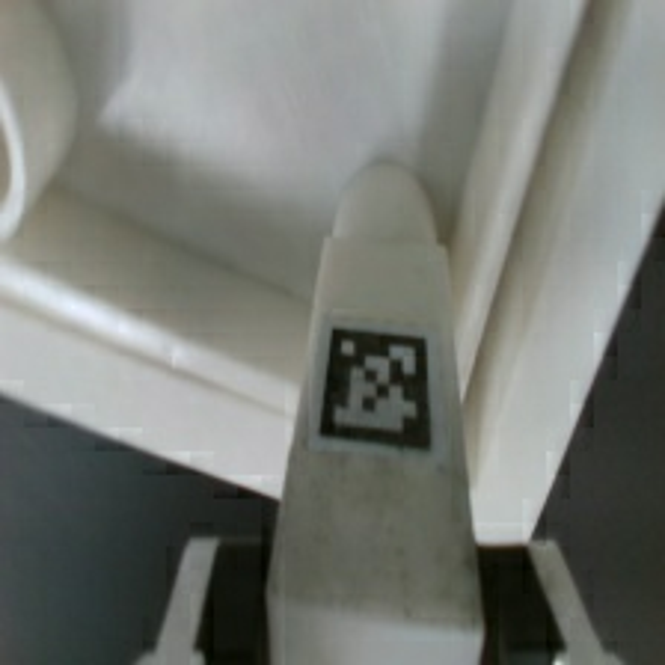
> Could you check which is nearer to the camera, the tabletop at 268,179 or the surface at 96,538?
The tabletop at 268,179
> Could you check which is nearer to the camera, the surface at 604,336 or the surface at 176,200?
The surface at 604,336
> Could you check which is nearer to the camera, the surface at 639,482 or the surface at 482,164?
The surface at 482,164
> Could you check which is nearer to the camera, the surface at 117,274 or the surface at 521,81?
The surface at 521,81
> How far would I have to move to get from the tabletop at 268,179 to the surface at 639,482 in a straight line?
14.6 cm
